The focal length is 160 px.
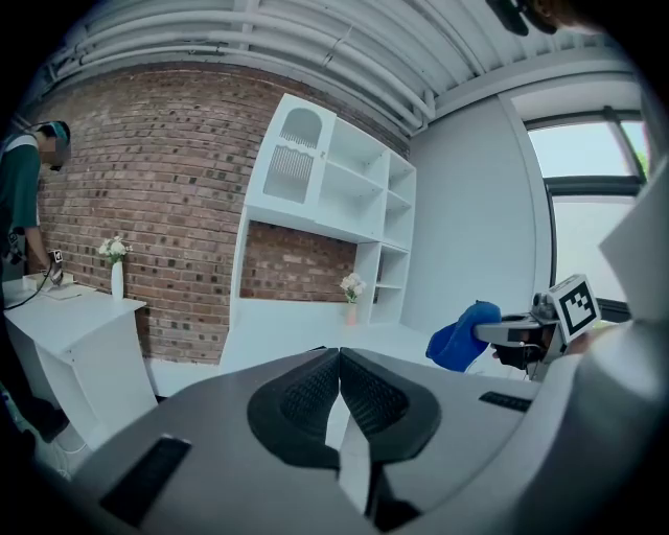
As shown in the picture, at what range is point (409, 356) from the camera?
57.1cm

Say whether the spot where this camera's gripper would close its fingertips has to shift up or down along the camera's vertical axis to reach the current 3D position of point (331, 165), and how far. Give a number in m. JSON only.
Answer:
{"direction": "up", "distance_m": 0.574}

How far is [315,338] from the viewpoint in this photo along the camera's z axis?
2.149 feet

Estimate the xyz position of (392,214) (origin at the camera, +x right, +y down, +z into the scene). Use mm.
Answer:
(412, -408, 1130)

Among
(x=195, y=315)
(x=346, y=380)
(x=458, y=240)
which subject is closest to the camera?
(x=346, y=380)

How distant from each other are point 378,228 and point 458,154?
43.05 inches

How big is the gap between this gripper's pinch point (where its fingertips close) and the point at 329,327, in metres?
0.744

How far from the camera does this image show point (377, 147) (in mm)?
872

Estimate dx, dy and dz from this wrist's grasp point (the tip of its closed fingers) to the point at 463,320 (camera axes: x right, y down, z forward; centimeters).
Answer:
(19.7, 3.2, 10.2)

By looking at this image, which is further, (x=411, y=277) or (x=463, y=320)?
(x=411, y=277)

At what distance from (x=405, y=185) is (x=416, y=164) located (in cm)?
56.6

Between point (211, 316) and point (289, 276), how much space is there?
0.523m

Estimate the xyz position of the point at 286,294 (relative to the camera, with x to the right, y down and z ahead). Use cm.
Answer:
(-32.2, 16.3, 96.0)

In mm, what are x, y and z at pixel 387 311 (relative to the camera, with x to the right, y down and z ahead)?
(351, 312, 1079)

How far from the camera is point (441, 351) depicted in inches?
8.90

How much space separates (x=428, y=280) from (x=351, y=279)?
2.289 feet

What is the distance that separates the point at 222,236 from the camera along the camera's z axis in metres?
0.755

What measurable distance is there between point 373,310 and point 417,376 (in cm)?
114.7

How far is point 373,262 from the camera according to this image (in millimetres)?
916

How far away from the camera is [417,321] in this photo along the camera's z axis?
3.669 feet

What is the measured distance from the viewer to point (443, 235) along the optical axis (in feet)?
3.524

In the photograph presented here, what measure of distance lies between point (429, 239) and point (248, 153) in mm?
1429

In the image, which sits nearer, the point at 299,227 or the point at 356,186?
the point at 299,227

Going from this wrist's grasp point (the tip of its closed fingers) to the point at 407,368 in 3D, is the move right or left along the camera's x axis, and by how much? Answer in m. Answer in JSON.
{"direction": "right", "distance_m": 0.030}

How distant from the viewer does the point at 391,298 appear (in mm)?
1073

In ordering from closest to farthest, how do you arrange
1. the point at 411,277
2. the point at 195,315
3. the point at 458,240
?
the point at 195,315 → the point at 458,240 → the point at 411,277

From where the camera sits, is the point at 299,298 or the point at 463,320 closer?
the point at 463,320
